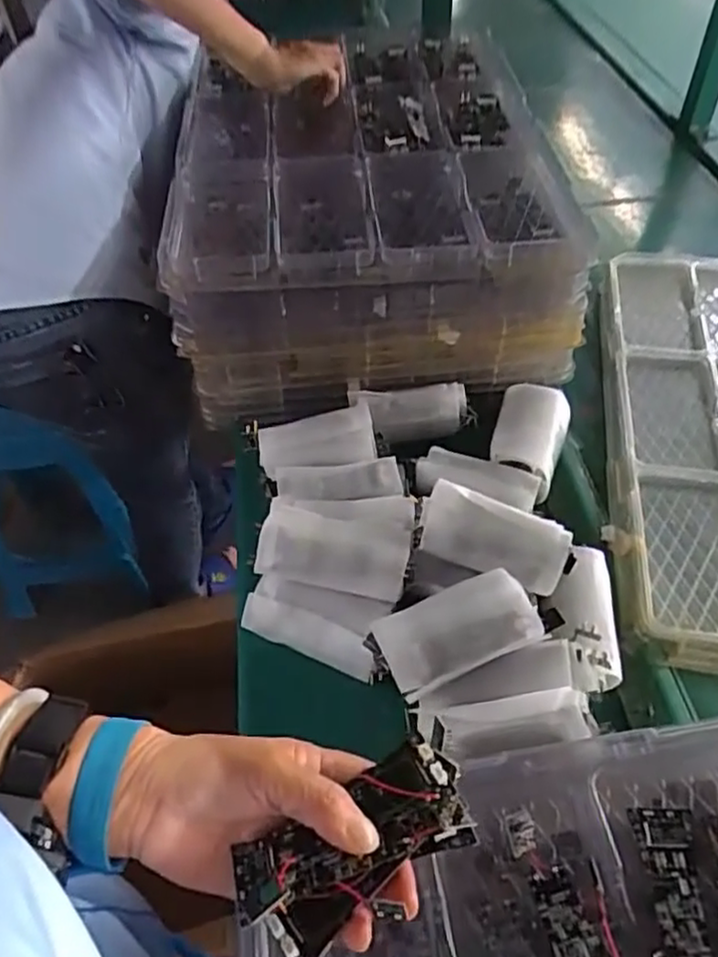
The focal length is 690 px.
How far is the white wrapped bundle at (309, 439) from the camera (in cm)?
67.4
